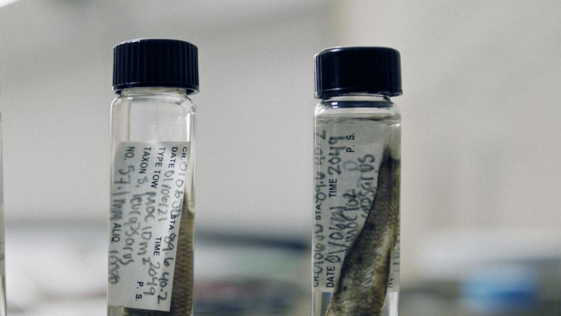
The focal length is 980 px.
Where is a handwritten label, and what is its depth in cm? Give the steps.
Position in the image: (144, 222)
Edge pixels: (136, 308), (152, 142)
Size in the image = √((152 - 136)² + (308 - 142)²) = 167 px
Actual size ≈ 3.9 cm
Depth = focal length · actual size / size in the image = 980 · 3.9 / 167 = 22.9 cm
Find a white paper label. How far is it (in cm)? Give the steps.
Position in the image: (344, 195)
Edge pixels: (332, 290), (352, 122)
Size in the image = √((352 - 332)² + (290 - 122)²) = 169 px
Actual size ≈ 3.9 cm
Depth = focal length · actual size / size in the image = 980 · 3.9 / 169 = 22.6 cm
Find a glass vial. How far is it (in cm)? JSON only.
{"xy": [152, 217], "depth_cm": 22.8}
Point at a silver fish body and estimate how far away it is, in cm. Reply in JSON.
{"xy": [361, 285], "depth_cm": 22.4}
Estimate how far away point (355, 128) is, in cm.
22.4
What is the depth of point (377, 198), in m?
0.224
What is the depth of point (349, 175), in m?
0.224
